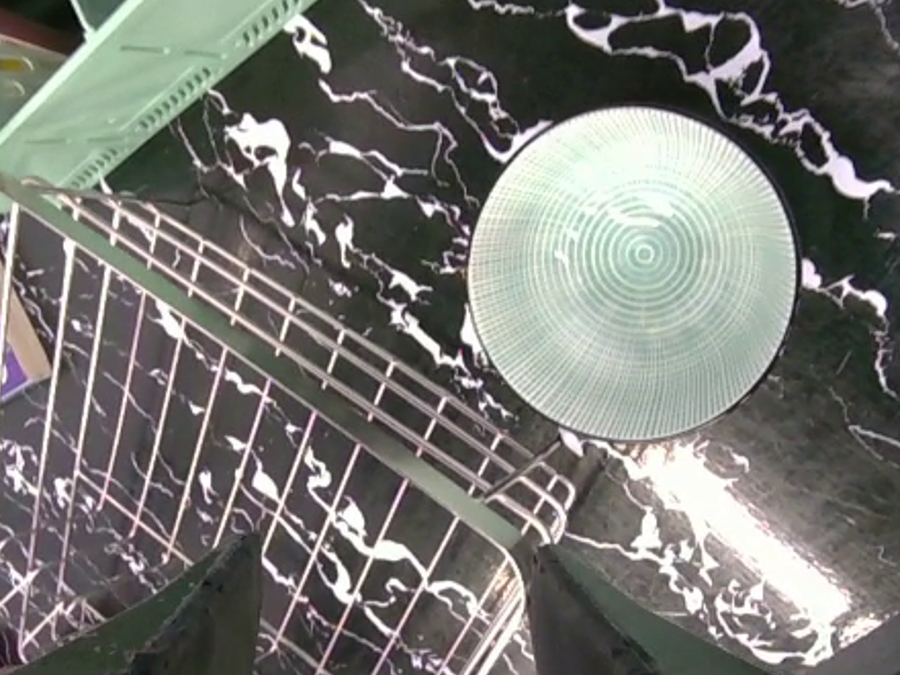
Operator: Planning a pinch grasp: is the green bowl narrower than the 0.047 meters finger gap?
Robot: no
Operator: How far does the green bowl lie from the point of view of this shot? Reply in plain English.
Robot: Somewhere near 0.273 meters.
